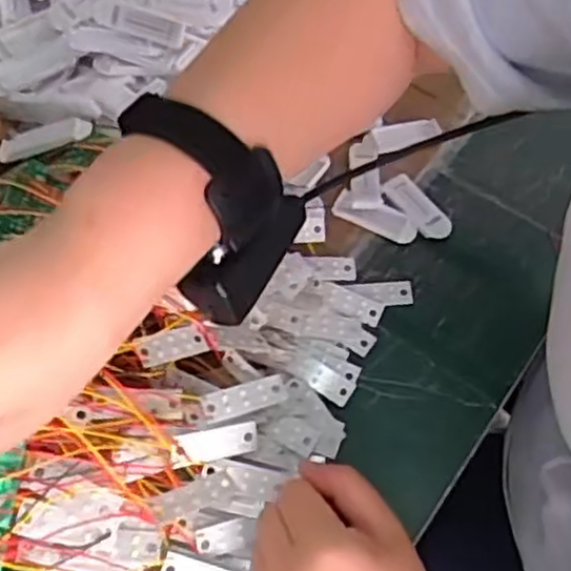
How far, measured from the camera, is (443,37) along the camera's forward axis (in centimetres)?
33.7

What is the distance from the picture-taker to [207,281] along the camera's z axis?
36.1cm

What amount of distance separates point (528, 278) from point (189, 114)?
0.27 metres

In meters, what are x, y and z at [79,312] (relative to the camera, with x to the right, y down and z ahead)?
(-0.077, 0.010, 0.299)

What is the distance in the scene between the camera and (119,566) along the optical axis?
0.38 metres

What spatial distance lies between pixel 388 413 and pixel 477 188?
18.1cm

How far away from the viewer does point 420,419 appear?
449 mm

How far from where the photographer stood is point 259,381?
0.42 meters

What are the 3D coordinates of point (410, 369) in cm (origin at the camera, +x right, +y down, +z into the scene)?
(7.8, 5.2, 46.3)

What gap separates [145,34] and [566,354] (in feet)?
1.14

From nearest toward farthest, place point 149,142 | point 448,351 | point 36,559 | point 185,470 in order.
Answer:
point 149,142 → point 36,559 → point 185,470 → point 448,351

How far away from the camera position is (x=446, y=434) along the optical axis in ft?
1.46

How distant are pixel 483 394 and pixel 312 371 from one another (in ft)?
0.34

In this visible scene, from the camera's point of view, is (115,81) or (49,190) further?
(115,81)

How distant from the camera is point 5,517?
0.37 m

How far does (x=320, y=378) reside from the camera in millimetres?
458

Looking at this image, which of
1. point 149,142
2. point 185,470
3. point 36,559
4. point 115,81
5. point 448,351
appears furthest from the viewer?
point 115,81

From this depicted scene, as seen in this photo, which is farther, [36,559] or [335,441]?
[335,441]

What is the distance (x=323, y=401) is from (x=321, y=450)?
0.098 ft

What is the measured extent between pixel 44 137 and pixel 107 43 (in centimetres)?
7.7

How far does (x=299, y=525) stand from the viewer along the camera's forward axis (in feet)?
1.22

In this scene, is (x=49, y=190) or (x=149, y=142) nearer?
(x=149, y=142)

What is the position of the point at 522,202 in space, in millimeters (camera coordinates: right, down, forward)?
(168, -59, 521)
